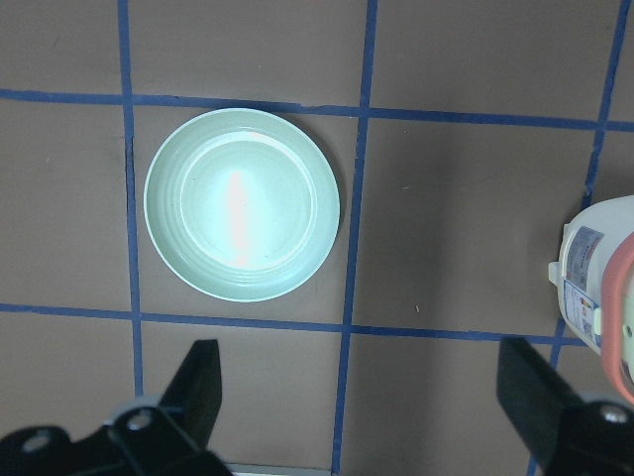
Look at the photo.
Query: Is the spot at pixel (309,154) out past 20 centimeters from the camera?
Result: Yes.
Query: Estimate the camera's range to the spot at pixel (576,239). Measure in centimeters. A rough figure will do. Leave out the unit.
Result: 45
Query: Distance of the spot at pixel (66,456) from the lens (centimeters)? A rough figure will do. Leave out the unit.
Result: 9
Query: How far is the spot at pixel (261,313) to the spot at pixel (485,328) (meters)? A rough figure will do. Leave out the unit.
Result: 0.25
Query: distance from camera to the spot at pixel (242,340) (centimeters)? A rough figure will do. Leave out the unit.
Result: 52
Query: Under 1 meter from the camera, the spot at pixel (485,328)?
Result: Yes.
